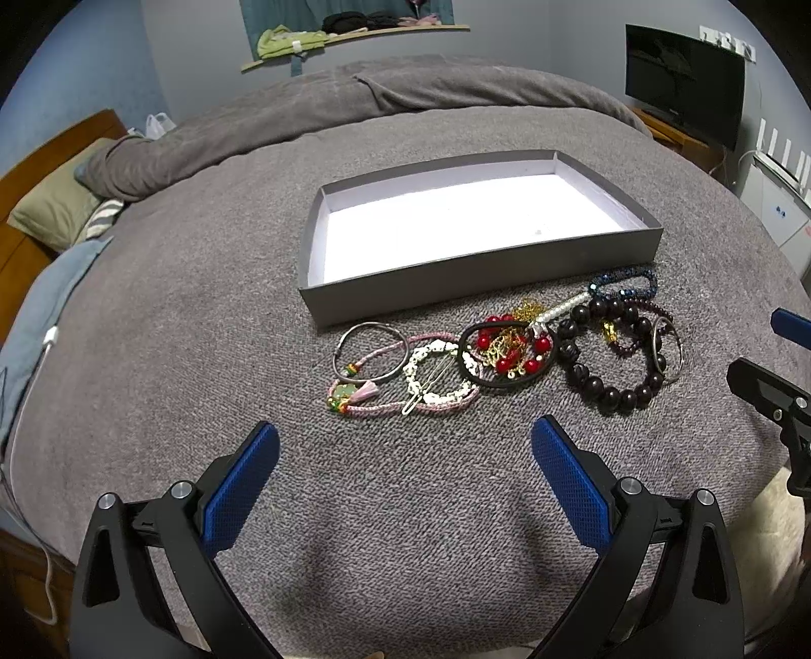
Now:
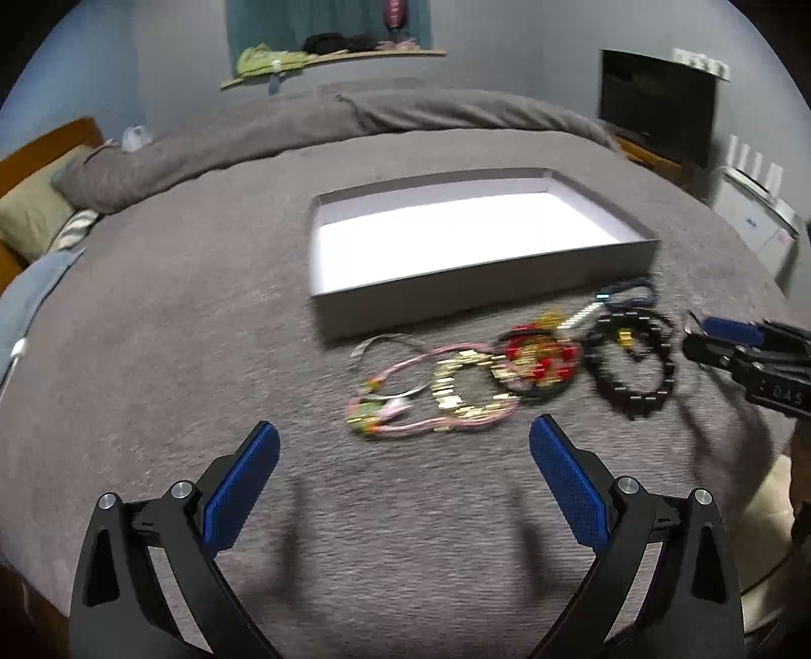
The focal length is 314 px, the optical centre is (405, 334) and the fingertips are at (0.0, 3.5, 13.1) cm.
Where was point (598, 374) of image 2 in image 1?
[572, 368]
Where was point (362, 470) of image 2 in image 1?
[333, 443]
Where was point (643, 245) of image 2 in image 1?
[644, 233]
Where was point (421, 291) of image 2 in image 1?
[407, 282]
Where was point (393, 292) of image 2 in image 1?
[379, 284]
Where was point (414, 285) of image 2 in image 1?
[399, 276]
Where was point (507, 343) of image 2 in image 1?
[476, 334]
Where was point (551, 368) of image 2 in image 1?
[519, 359]
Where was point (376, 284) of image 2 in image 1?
[363, 277]
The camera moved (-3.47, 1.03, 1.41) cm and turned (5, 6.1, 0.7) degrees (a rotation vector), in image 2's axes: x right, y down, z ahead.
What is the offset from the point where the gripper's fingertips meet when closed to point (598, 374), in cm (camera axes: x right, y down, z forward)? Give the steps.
Same point in image 1: (572, 368)
Lens distortion: too large to triangulate
Depth ≈ 16.4 cm
Right of the camera ≈ 11.8 cm
Down from the camera ≈ 2.4 cm
From the fingertips = (right, down, depth) − fingertips = (11.8, 2.4, 16.4) − (0.0, 3.5, 13.1) = (11.8, -1.1, 3.3) cm
Is that point where the fingertips would close? no
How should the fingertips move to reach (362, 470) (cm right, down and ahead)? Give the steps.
Same point in image 1: (333, 443)
Lens distortion: small
With the camera's turn undone = (333, 443) rotated by (-5, -6.1, -0.7) degrees = (295, 480)
Shift in x = 295 − 362 = -67 px
Pixels from centre = 295 − 405 = -110 px
Depth = (focal length × move right − pixels from centre × move ahead) / shift = (314 × (-3.47) − (-110) × 1.41) / (-67) = (-1089.58 − (-155.1)) / (-67) = -934.48 / (-67) = 13.9 cm
Right of the camera ≈ -2.1 cm
Down from the camera ≈ 6.5 cm
From the fingertips = (right, down, depth) − fingertips = (-2.1, 6.5, 13.9) − (0.0, 3.5, 13.1) = (-2.1, 3.0, 0.8) cm
Is that point where the fingertips would close? no
